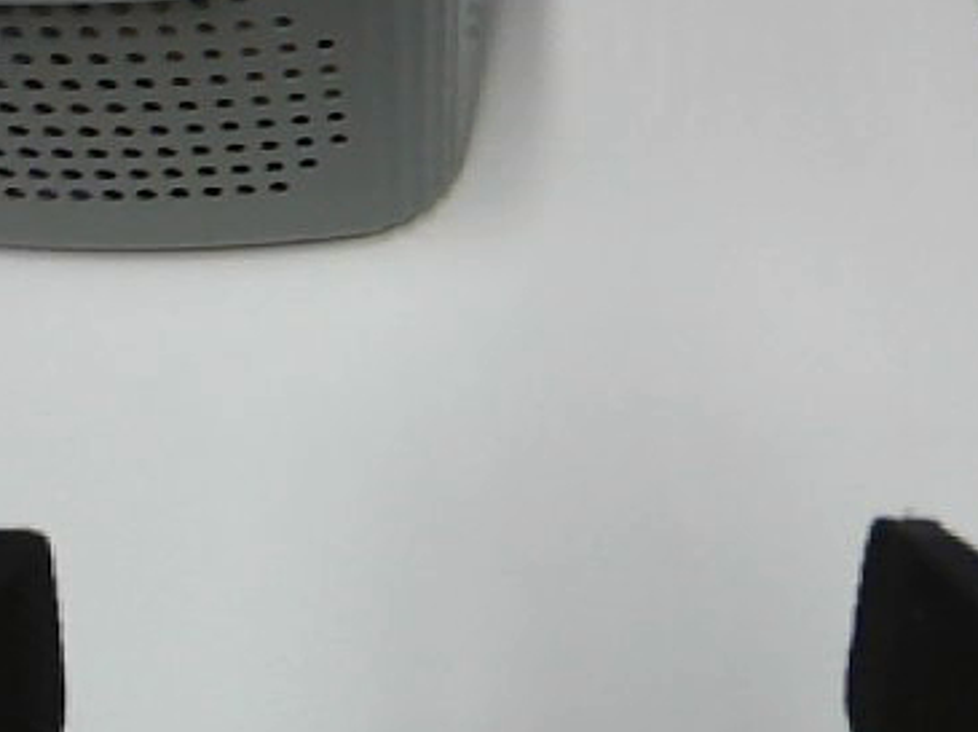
lateral offset of the grey perforated basket at pixel <258, 89> from the gripper fingers in centimeters?
left: 5.0 cm

Compute the distance along the gripper's forward axis from the finger tips to the grey perforated basket at pixel <258, 89>. (Unit: centimeters)
26.0 cm

